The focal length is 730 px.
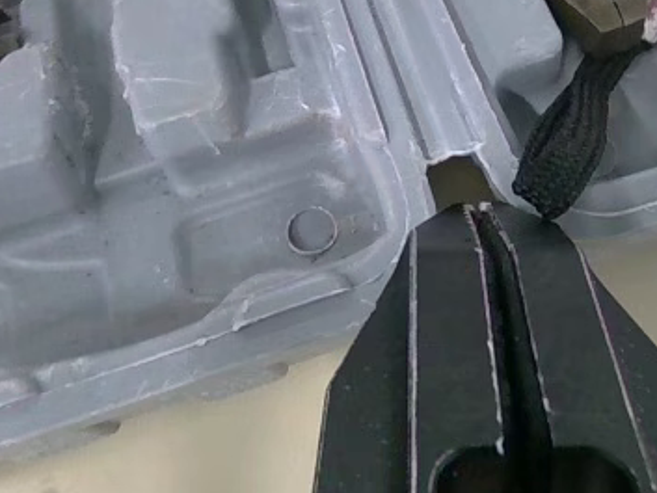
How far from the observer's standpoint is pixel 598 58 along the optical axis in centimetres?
10.8

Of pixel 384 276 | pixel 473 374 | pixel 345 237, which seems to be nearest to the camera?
pixel 473 374

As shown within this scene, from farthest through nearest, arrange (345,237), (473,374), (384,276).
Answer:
(345,237) → (384,276) → (473,374)

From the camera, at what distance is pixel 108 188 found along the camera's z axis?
0.120m

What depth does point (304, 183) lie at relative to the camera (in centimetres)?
11.7

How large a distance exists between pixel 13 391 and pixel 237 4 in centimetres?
6.8

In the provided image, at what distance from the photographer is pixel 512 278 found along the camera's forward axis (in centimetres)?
7.7

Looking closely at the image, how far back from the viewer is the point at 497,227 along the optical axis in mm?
89

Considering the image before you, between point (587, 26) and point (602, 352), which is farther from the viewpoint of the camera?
point (587, 26)

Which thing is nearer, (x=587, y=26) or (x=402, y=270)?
(x=402, y=270)

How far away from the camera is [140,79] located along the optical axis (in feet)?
0.368

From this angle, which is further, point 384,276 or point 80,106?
point 80,106

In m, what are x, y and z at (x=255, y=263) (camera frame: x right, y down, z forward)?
(-0.011, 0.002, 0.117)

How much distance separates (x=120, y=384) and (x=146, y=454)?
0.097 ft

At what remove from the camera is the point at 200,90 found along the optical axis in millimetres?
110

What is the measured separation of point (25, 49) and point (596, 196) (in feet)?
0.296

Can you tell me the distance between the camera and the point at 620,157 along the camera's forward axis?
11.1 cm

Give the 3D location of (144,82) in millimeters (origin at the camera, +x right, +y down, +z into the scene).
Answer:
(-28, -25, 112)

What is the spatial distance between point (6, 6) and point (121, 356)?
0.074 m

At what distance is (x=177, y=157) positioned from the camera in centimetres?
11.3

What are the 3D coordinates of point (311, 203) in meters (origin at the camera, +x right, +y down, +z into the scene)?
(-0.003, -0.007, 0.118)

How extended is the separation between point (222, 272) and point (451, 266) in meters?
0.047
